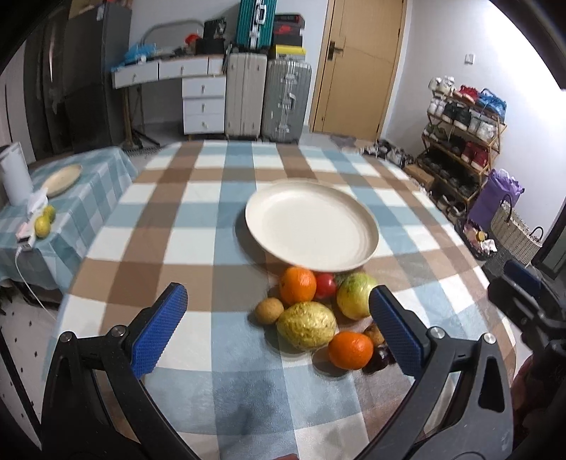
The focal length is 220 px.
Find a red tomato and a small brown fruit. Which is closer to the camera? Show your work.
Red tomato: pixel (325, 280), depth ≈ 22.1 cm
Small brown fruit: pixel (270, 309), depth ≈ 19.3 cm
Comparison: 19.3 < 22.1
Closer to the camera: small brown fruit
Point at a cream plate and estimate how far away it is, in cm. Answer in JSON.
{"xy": [309, 224], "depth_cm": 32.7}
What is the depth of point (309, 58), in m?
1.694
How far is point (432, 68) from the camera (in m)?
1.331
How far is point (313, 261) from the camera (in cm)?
27.2
